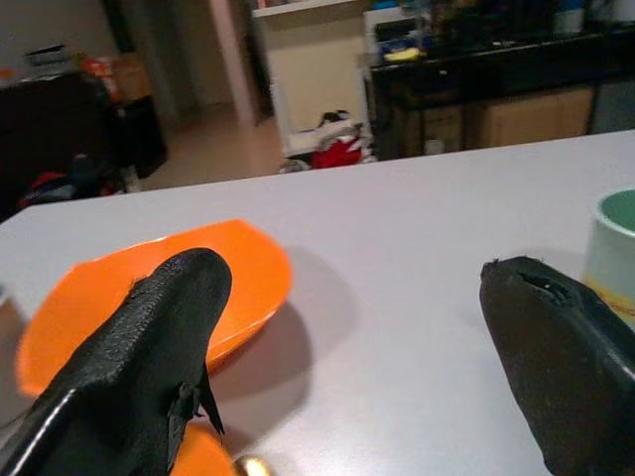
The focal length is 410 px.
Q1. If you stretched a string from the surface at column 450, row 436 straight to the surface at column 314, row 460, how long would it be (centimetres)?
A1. approx. 8.0 centimetres

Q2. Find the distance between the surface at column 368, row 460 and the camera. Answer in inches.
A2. approx. 9.0 inches

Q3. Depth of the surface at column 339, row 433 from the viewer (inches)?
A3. approx. 9.7 inches

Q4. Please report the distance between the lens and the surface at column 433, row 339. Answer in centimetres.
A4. approx. 29.9 centimetres

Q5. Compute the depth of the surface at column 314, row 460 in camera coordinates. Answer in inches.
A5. approx. 9.2 inches

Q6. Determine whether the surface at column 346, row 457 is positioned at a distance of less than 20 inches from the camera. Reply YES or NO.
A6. YES

